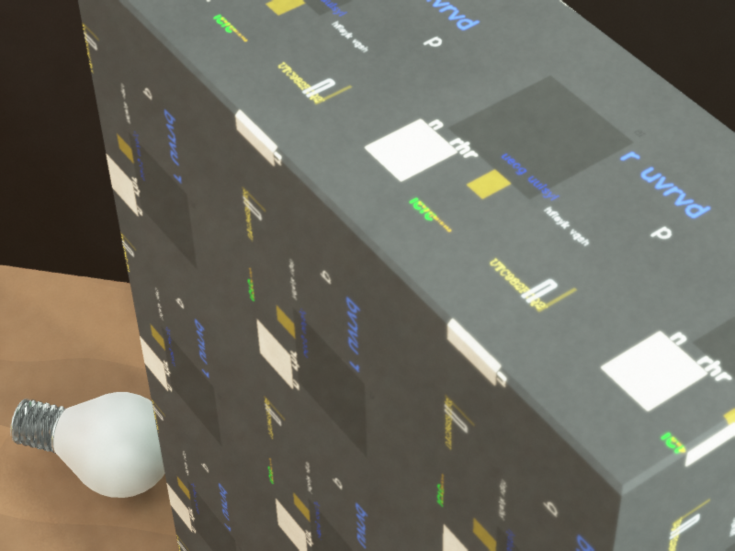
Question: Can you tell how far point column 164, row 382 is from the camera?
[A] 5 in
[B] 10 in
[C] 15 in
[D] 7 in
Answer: C

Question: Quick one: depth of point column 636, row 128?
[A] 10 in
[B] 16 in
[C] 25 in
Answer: A

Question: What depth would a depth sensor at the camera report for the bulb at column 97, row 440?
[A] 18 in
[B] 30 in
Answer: A

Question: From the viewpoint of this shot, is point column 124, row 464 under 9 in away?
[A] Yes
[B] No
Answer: B

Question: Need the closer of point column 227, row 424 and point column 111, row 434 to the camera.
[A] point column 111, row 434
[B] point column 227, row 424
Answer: B

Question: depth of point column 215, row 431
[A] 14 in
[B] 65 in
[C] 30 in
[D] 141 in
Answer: A

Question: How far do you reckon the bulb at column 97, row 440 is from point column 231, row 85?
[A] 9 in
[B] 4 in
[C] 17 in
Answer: A

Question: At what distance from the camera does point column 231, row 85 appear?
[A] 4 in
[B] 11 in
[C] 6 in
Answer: B

